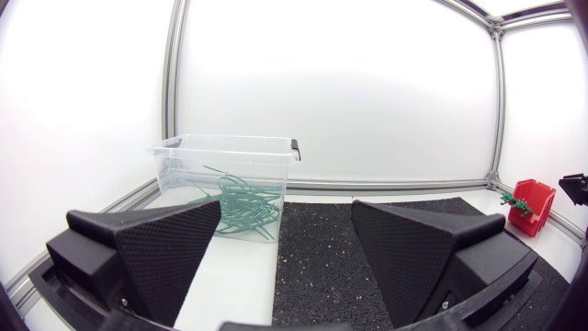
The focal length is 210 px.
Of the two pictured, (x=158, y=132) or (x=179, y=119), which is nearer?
(x=158, y=132)

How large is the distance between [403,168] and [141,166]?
814 mm

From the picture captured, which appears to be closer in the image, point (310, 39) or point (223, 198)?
point (223, 198)

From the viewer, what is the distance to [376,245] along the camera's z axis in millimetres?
70

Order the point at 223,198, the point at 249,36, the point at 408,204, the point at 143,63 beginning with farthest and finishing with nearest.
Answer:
1. the point at 249,36
2. the point at 408,204
3. the point at 143,63
4. the point at 223,198

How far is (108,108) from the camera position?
0.332m

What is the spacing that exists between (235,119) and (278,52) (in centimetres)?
23.3

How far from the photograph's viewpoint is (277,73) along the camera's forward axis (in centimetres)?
57.1

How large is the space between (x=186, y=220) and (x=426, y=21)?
857 mm

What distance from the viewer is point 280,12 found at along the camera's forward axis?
0.528m

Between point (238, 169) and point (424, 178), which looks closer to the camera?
point (238, 169)

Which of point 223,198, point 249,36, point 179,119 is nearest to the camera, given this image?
point 223,198

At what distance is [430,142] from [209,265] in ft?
2.446

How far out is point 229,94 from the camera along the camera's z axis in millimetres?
585

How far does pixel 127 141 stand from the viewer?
0.408m

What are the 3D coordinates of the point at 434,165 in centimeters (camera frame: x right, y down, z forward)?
(54.9, 5.9, 62.8)

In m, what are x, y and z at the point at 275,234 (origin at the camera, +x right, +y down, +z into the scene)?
(-0.019, 0.156, 0.361)

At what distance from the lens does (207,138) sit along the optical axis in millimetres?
484

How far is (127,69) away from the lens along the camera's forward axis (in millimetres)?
369

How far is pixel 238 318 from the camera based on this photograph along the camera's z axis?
19.0cm

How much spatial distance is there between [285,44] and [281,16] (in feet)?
0.317

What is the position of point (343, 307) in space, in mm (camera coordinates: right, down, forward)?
(73, 199, 201)

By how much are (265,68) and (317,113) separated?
0.201 metres
